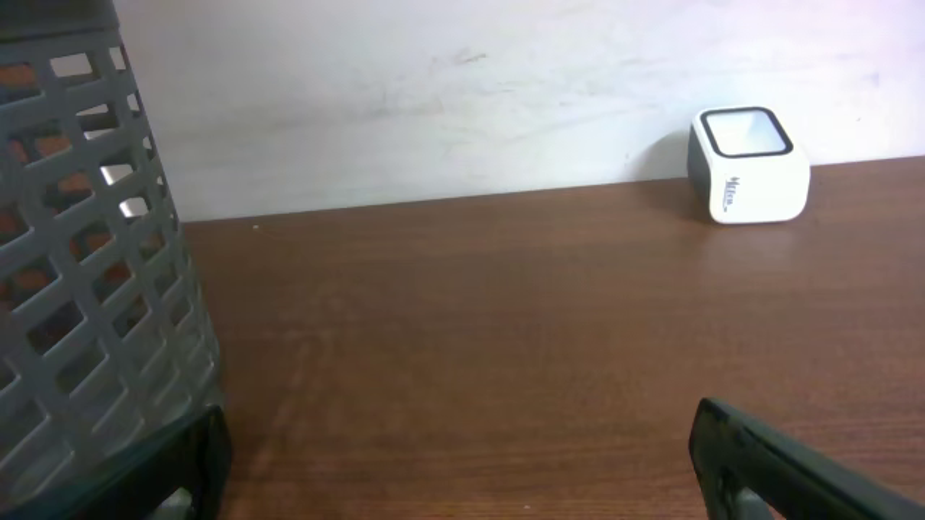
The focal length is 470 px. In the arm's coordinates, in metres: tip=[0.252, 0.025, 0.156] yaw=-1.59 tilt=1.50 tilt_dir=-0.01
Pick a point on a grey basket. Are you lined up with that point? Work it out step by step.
Grey basket: pixel (107, 337)
Spot straight below the gripper: below the image
Offset right in the image ≈ -0.179 m
Offset up in the image ≈ 0.111 m
Image right, in the arm's axes = (cos(yaw), sin(yaw)) = (cos(-1.59), sin(-1.59)) = (-0.019, -1.000)
Image up, in the arm's axes = (-sin(yaw), cos(yaw)) = (1.000, -0.019)
Move = offset right × image right + offset up × image up = -0.179 × (-0.019, -1.000) + 0.111 × (1.000, -0.019) = (0.114, 0.177) m
Target = tip + move = (0.252, 0.025) + (0.114, 0.177) = (0.366, 0.202) m
Length of the move = √(0.114² + 0.177²) = 0.211 m
Lined up (within 0.02 m)? 0.211 ≥ 0.02, so no
